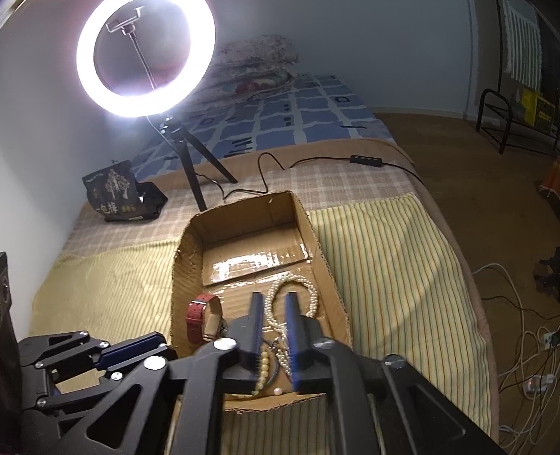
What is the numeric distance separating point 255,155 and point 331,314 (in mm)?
439

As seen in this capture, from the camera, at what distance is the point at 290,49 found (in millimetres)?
830

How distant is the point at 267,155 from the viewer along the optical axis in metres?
0.541

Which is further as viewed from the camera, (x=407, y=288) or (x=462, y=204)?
(x=462, y=204)

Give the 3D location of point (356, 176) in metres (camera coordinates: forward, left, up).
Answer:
(0.425, -0.147, 0.100)

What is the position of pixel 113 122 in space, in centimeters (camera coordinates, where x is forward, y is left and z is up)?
(73.1, 70.9, 46.6)

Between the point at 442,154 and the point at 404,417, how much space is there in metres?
1.386

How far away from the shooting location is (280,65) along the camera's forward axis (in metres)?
0.867

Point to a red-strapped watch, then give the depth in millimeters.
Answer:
[200, 316], 221 millimeters

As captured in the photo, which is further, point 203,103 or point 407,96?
point 407,96

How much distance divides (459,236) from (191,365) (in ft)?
3.022

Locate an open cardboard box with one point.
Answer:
(325, 267)

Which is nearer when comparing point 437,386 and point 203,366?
point 203,366

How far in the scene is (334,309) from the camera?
0.222 meters

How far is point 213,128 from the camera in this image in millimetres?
819

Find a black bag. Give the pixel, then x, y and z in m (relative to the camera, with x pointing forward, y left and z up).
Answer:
(121, 193), at (0.429, 0.355, 0.082)

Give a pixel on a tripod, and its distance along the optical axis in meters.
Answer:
(185, 156), 0.389 meters

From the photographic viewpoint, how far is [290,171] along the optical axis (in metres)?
0.475

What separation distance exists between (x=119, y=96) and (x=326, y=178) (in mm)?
421

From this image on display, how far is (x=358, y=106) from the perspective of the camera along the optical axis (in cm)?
75.4

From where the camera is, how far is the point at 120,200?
43.9cm
